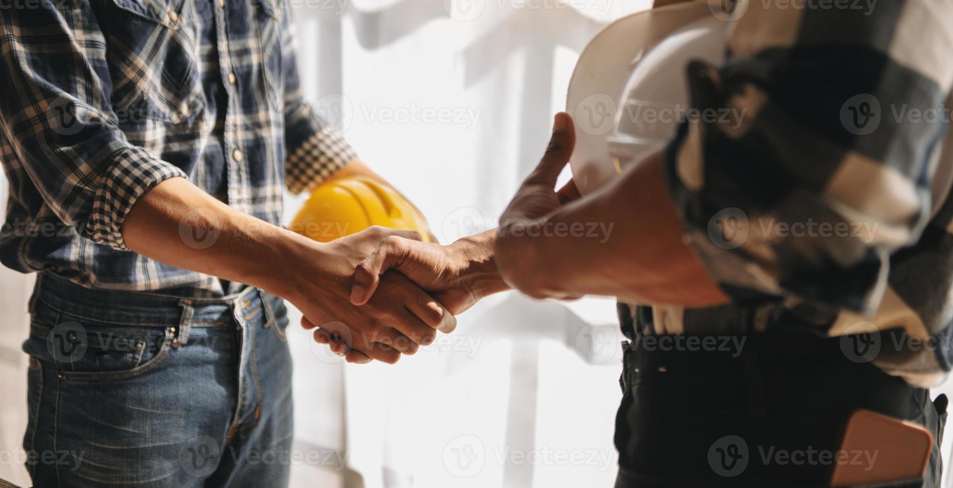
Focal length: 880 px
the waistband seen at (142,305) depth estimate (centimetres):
111
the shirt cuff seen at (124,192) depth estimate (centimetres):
101
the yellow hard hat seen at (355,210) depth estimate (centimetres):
124
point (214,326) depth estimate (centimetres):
116
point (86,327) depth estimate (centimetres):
110
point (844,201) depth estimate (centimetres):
61
